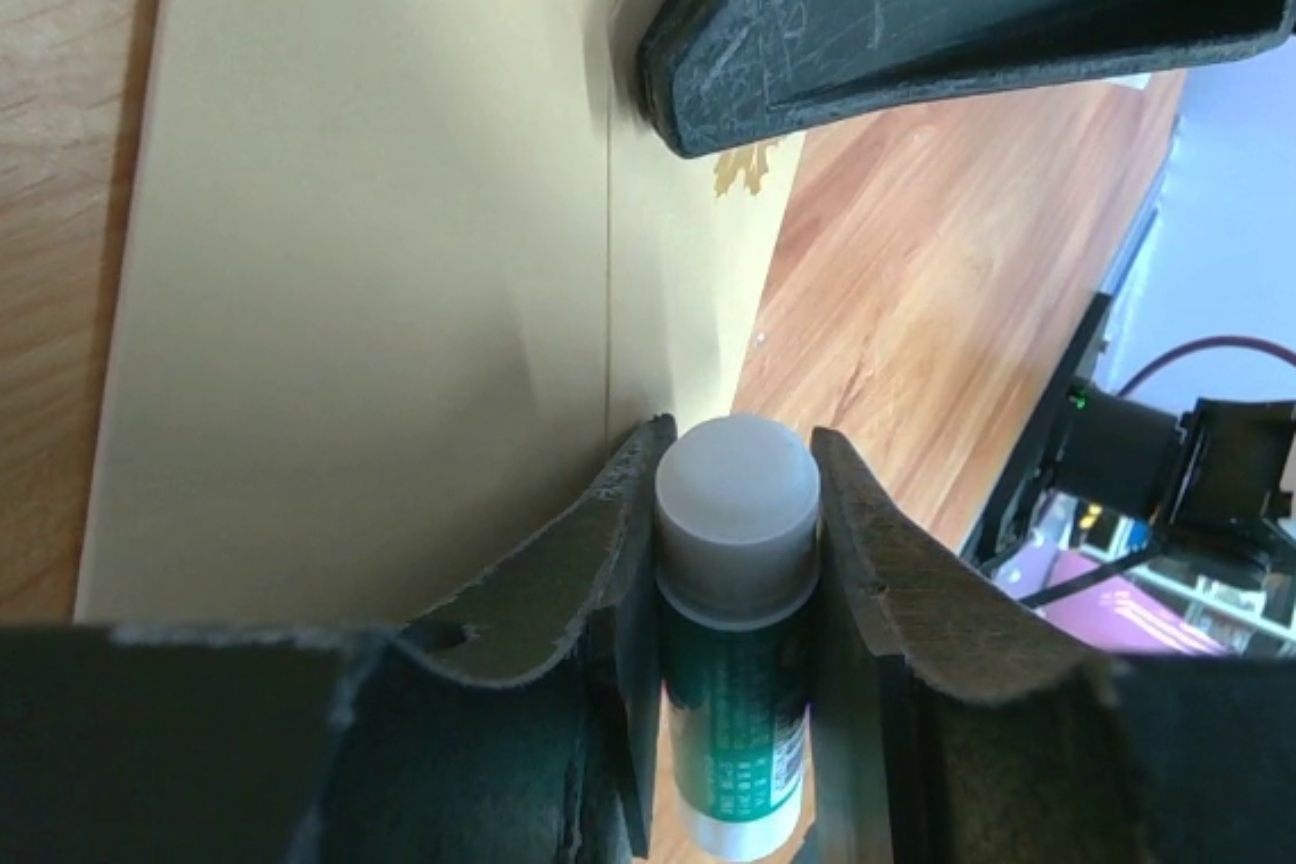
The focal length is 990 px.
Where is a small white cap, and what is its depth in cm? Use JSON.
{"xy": [740, 467], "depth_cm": 10.5}
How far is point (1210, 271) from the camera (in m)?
0.80
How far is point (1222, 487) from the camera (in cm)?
49.0
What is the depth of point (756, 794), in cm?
13.1
